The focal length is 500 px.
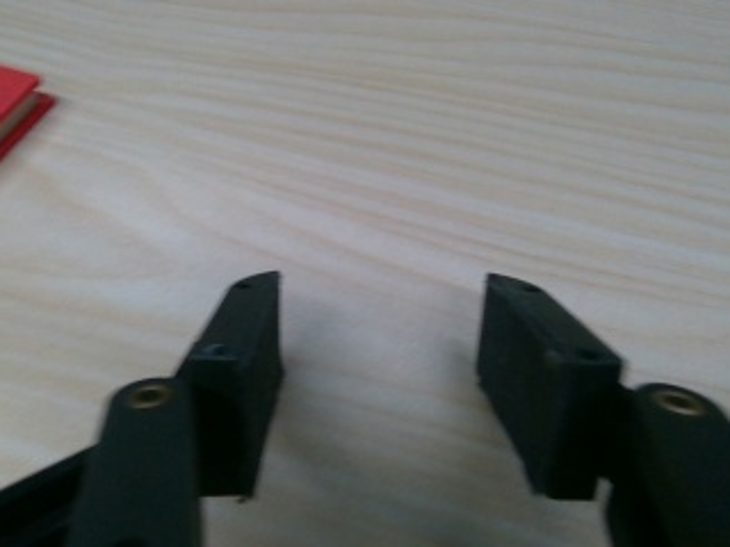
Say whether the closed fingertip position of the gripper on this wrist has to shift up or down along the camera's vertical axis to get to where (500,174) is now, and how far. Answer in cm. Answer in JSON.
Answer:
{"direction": "up", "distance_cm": 3.4}

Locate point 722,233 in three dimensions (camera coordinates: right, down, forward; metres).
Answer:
(0.093, -0.010, 0.135)

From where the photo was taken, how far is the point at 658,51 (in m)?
0.18

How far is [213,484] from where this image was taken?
2.75 inches

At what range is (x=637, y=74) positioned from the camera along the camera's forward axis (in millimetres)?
169

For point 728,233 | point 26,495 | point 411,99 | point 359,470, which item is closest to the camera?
point 26,495

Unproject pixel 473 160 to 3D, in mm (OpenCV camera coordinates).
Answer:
(31, -32, 145)

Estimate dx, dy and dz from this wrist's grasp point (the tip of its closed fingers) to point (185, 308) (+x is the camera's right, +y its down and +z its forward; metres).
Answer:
(-0.044, 0.002, 0.002)

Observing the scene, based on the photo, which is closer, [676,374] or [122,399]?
[122,399]

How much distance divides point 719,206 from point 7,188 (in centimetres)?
19.6

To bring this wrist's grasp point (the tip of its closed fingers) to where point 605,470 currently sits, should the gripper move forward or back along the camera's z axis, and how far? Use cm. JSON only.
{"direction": "back", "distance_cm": 4.2}

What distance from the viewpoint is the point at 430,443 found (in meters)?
0.10

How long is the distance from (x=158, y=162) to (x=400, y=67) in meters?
0.08

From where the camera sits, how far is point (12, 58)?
0.523 ft

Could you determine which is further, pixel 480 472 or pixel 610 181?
pixel 610 181

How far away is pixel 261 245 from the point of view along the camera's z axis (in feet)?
0.41

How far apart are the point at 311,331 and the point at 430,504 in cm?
4.4

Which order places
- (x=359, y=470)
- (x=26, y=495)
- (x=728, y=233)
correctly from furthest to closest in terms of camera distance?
(x=728, y=233)
(x=359, y=470)
(x=26, y=495)

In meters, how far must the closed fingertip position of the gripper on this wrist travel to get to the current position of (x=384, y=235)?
0.02

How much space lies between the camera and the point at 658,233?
0.13 meters

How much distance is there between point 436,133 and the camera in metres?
0.15

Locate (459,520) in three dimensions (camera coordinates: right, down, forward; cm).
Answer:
(1.8, 4.7, 9.5)

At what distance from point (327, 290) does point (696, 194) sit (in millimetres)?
106

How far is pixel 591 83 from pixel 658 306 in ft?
0.27

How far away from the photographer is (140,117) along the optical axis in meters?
0.15

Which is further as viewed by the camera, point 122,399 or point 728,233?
point 728,233

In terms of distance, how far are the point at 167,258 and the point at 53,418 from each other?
0.04 m
